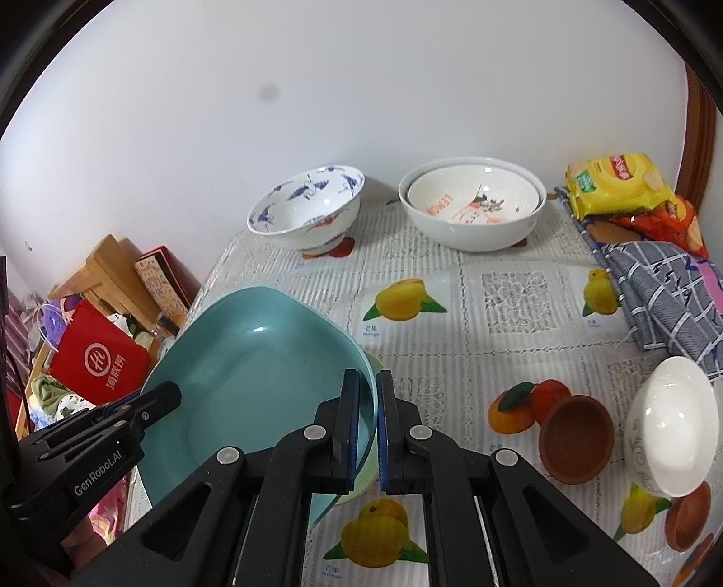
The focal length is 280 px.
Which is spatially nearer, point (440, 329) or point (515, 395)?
point (515, 395)

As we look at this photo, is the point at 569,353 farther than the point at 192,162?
No

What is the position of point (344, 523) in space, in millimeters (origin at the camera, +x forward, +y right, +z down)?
(179, -19, 177)

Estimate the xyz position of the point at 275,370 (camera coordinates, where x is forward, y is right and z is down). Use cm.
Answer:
(14.7, -5.1, 3.5)

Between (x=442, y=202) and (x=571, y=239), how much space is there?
200 millimetres

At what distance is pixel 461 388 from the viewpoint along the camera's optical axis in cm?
23.1

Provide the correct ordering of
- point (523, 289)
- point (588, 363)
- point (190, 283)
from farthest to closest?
point (190, 283), point (523, 289), point (588, 363)

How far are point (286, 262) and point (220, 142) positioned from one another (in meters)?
0.277

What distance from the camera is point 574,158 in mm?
324

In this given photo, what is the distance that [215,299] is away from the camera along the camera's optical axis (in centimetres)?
40.0

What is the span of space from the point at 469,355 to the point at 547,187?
1.168 ft

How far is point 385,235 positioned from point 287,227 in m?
0.163

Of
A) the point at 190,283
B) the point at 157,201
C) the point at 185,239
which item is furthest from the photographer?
the point at 190,283

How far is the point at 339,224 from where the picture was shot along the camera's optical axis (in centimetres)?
34.2

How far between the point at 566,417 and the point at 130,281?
0.985 metres

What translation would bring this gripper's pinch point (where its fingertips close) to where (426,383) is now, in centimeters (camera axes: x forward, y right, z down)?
(11.3, 5.3, 3.2)

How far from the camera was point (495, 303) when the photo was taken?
0.901 feet

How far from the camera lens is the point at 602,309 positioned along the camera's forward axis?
230 millimetres

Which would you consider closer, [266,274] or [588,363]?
[588,363]

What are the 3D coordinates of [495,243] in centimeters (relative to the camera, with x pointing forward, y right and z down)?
(28.8, 14.5, -7.3)

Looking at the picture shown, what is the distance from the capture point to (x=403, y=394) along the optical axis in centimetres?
24.2

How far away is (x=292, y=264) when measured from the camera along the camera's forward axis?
40.2 centimetres

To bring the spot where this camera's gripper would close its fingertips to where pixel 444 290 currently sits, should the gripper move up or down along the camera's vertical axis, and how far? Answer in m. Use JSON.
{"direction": "up", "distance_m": 0.056}

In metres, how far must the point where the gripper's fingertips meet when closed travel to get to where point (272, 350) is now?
0.062

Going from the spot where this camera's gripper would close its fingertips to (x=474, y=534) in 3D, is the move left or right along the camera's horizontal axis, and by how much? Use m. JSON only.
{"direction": "right", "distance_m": 0.020}

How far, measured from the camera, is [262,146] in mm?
400

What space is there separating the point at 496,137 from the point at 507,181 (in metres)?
0.080
